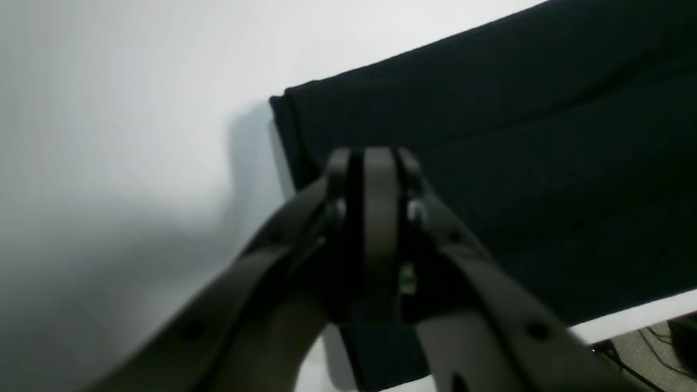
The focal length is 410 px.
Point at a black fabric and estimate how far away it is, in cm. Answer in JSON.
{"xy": [619, 121], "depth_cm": 21.7}
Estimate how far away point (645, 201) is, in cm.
21.4
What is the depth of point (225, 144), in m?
0.228
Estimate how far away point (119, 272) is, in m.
0.233
